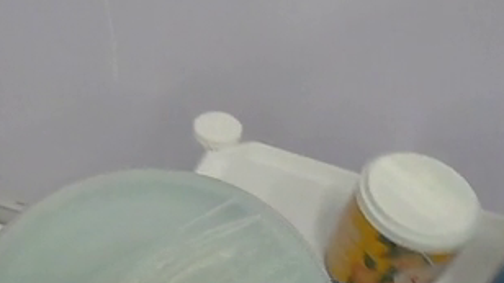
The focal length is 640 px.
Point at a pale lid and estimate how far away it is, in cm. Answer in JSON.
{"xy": [414, 198], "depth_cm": 33.8}
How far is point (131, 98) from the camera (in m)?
0.651
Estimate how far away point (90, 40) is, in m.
0.618
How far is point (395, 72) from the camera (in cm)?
53.8
